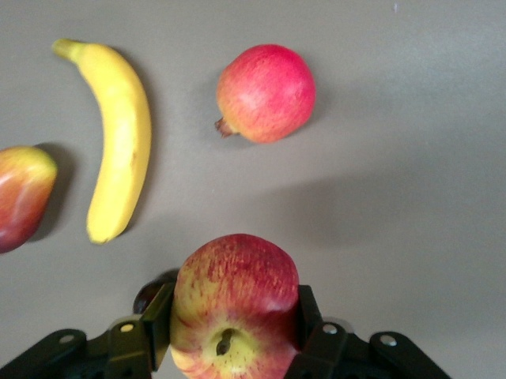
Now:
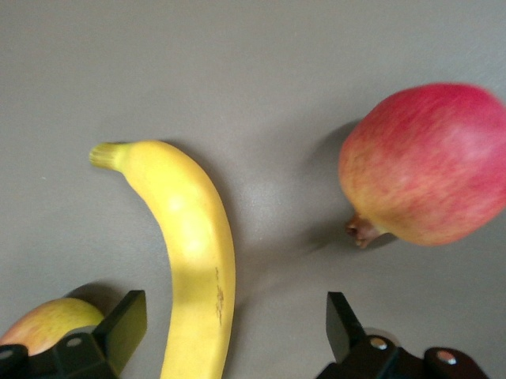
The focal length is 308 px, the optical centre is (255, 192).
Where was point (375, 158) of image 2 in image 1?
[227, 81]
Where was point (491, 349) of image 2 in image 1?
[297, 218]
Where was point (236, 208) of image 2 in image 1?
[156, 105]
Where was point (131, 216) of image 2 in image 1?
[81, 99]
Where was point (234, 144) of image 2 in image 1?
[161, 60]
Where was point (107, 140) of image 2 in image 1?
[67, 37]
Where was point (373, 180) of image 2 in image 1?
[224, 94]
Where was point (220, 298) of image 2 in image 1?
[134, 157]
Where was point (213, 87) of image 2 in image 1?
[151, 14]
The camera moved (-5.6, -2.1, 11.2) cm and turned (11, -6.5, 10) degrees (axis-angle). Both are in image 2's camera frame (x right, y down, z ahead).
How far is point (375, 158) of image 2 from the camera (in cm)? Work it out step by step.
Same point in image 1: (227, 81)
Lens distortion: small
With the camera's turn undone = (227, 81) rotated by (-11, 6.5, -10) degrees = (250, 148)
Disparity in x = 250 − 375 = -125 px
Pixels from centre = 250 − 255 = -5 px
Depth = (focal length × move right − pixels from centre × move ahead) ÷ disparity = (308 × (-5.6) − (-5) × 11.2) ÷ (-125) = (-1724.8 − (-56)) ÷ (-125) = -1668.8 ÷ (-125) = 13.4 cm
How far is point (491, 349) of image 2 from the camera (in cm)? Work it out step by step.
Same point in image 1: (297, 218)
Lens distortion: small
With the camera's turn undone = (297, 218) rotated by (-11, 6.5, -10) degrees = (345, 269)
Disparity in x = 345 − 491 = -146 px
Pixels from centre = 345 − 255 = 90 px
Depth = (focal length × move right − pixels from centre × move ahead) ÷ disparity = (308 × (-5.6) − 90 × 11.2) ÷ (-146) = (-1724.8 − 1008) ÷ (-146) = -2732.8 ÷ (-146) = 18.7 cm
